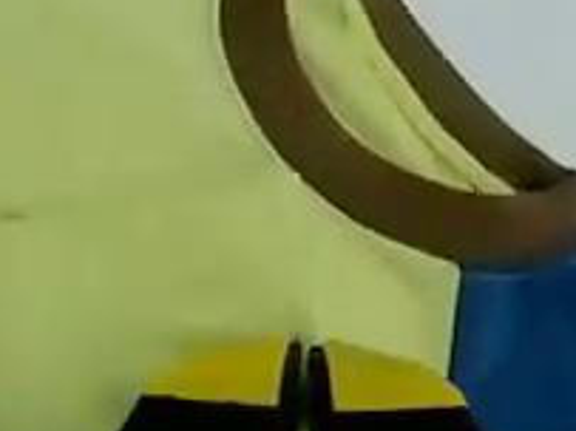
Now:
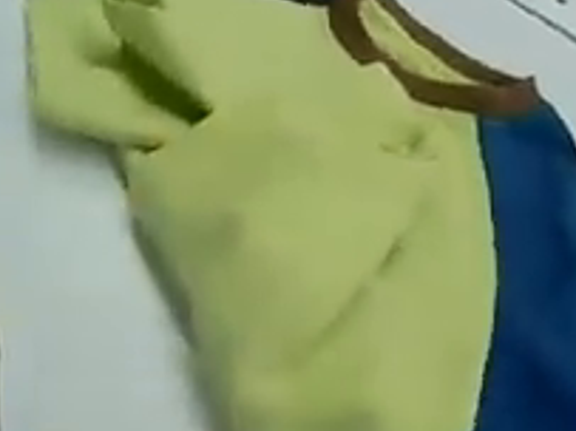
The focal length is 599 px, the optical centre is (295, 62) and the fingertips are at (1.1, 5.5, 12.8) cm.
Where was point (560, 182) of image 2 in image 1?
out of view
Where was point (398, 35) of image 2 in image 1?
[359, 41]
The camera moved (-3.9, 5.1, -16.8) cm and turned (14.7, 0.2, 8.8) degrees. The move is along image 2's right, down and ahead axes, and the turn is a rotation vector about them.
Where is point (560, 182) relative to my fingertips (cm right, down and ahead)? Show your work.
Match in image 1: out of view, so can't triangulate
Depth ≈ 26.1 cm
Right of the camera ≈ 12.5 cm
Down from the camera ≈ 5.7 cm
Offset = (right, down, depth) − fingertips = (12.5, 5.7, 26.1) − (1.1, 5.5, 12.8) = (11.4, 0.2, 13.3) cm
Would closing now pinch that exact spot? no
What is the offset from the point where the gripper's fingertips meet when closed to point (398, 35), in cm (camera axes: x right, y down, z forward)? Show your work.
Match in image 1: (359, 41)
Lens distortion: small
Without the rotation = (359, 41) rotated by (-14.7, -0.2, -8.8) degrees = (366, 186)
Parallax in y = 186 − 35 = 151 px
Pixels from centre = 186 − 62 = 124 px
Depth = (focal length × move down − pixels from centre × move ahead) ÷ parallax = (599 × 5.1 − 124 × (-16.8)) ÷ 151 = (3054.9 − (-2083.2)) ÷ 151 = 5138.1 ÷ 151 = 34.0 cm
Right of the camera = (x − centre x) × depth ÷ focal length = (398 − 295) × 34.0 ÷ 599 = 5.8 cm
Down from the camera = (y − centre y) × depth ÷ focal length = (35 − 62) × 34.0 ÷ 599 = -1.5 cm
Offset = (right, down, depth) − fingertips = (5.8, -1.5, 34.0) − (1.1, 5.5, 12.8) = (4.7, -7.0, 21.2) cm
Would closing now pinch that exact spot? no
